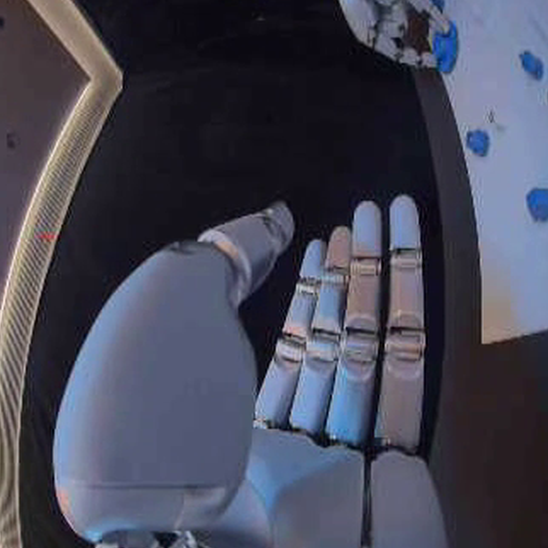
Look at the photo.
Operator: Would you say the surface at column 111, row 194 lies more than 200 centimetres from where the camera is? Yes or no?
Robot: No
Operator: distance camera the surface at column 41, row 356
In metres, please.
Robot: 0.724
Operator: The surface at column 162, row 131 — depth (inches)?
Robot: 38.7
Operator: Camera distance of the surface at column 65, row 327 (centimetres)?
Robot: 75.5
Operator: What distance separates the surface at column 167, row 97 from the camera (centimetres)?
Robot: 106.3
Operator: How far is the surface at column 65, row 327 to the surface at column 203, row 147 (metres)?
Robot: 0.915
